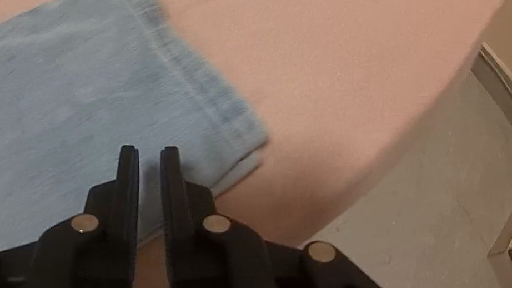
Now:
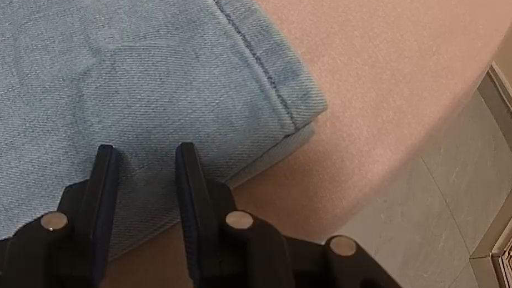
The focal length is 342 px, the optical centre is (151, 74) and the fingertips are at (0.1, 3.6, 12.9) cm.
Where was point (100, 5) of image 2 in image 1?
[80, 69]
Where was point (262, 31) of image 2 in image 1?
[210, 80]
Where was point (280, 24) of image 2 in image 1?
[227, 72]
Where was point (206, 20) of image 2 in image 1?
[163, 74]
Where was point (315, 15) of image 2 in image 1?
[261, 59]
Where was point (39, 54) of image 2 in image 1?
[34, 111]
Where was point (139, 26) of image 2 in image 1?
[110, 83]
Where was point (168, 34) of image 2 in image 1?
[133, 87]
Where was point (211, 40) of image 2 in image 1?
[168, 90]
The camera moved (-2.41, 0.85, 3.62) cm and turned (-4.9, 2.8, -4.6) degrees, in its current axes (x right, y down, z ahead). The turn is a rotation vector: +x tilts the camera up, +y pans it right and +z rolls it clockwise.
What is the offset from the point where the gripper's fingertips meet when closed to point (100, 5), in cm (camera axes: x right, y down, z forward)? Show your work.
Same point in image 1: (80, 69)
Lens distortion: small
With the camera's turn undone = (80, 69) rotated by (4.9, -2.8, 4.6) degrees = (64, 33)
Disparity in x = 64 - 100 = -36 px
Pixels from centre = 64 - 151 = -87 px
Depth = (focal length * move right - pixels from centre * move ahead) / disparity = (342 * (-2.41) - (-87) * 3.62) / (-36) = (-824.22 - (-314.94)) / (-36) = -509.28 / (-36) = 14.1 cm
Right of the camera = (x - centre x) * depth / focal length = (100 - 151) * 14.1 / 342 = -2.1 cm
Down from the camera = (y - centre y) * depth / focal length = (5 - 74) * 14.1 / 342 = -2.8 cm
Offset = (right, down, depth) - fingertips = (-2.1, -2.8, 14.1) - (0.1, 3.6, 12.9) = (-2.2, -6.4, 1.2) cm
Between the fingers? no
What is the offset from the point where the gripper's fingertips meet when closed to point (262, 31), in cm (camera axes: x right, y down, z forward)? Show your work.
Same point in image 1: (210, 80)
Lens distortion: small
With the camera's turn undone = (210, 80) rotated by (4.9, -2.8, 4.6) degrees = (194, 55)
Disparity in x = 194 - 262 = -68 px
Pixels from centre = 194 - 151 = 43 px
Depth = (focal length * move right - pixels from centre * move ahead) / disparity = (342 * (-2.41) - 43 * 3.62) / (-68) = (-824.22 - 155.66) / (-68) = -979.88 / (-68) = 14.4 cm
Right of the camera: about 4.9 cm
Down from the camera: about -1.9 cm
Offset = (right, down, depth) - fingertips = (4.9, -1.9, 14.4) - (0.1, 3.6, 12.9) = (4.8, -5.5, 1.5) cm
Between the fingers? no
